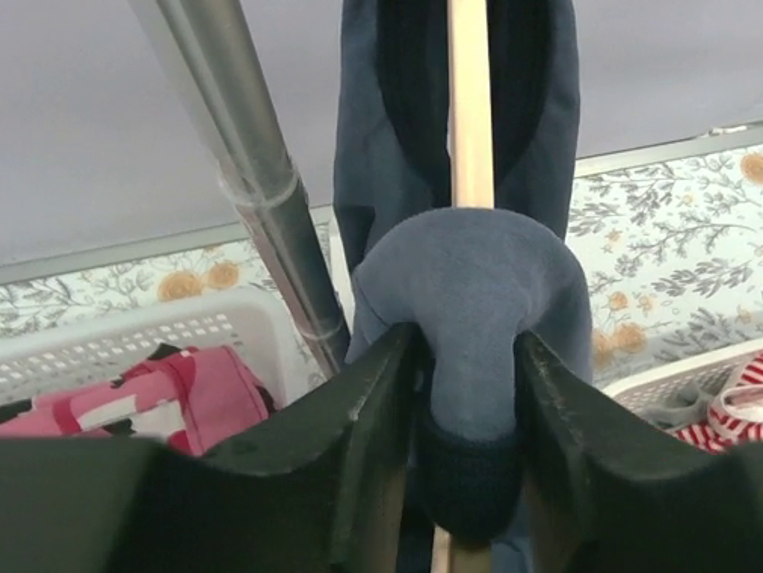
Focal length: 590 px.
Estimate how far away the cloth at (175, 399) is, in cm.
42.7
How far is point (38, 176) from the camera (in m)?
0.473
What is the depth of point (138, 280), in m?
0.557
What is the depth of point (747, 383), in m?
0.460
